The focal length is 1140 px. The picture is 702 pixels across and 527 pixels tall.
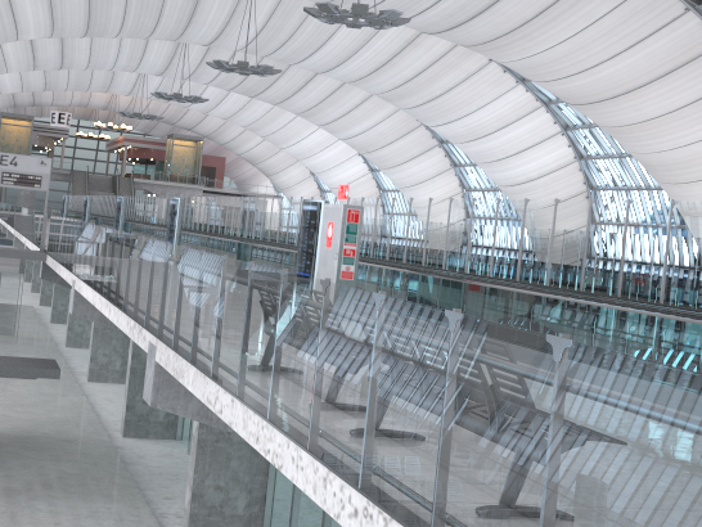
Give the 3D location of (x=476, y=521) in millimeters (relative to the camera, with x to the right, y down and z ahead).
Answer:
(517, 1065, 4794)

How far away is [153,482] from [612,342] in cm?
1730

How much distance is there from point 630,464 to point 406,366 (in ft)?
6.51

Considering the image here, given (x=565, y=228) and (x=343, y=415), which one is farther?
(x=565, y=228)

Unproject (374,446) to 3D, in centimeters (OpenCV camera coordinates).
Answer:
(12, 95, 597)

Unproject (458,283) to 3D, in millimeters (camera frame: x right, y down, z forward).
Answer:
(1541, 283, 16520)

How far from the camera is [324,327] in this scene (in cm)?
694

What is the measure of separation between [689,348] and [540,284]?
20.1 feet

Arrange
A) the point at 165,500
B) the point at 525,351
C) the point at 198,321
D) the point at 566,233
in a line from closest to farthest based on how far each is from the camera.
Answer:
the point at 525,351 < the point at 198,321 < the point at 566,233 < the point at 165,500

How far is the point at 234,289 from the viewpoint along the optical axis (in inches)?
365

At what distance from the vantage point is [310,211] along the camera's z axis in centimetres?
1948

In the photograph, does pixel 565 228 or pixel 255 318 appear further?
pixel 565 228

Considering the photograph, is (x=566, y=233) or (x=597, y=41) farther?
(x=597, y=41)

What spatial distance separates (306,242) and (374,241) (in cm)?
505

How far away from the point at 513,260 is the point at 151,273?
274 inches

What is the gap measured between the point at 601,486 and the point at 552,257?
13381 mm

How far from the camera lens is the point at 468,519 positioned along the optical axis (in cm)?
486

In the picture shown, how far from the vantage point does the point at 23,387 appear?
38550 millimetres

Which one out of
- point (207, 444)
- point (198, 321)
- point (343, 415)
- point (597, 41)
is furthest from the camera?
point (597, 41)

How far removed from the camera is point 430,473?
528 centimetres

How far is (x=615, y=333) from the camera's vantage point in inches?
495

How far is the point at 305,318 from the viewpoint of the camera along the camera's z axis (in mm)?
7338

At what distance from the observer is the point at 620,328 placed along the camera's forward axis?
40.9 feet
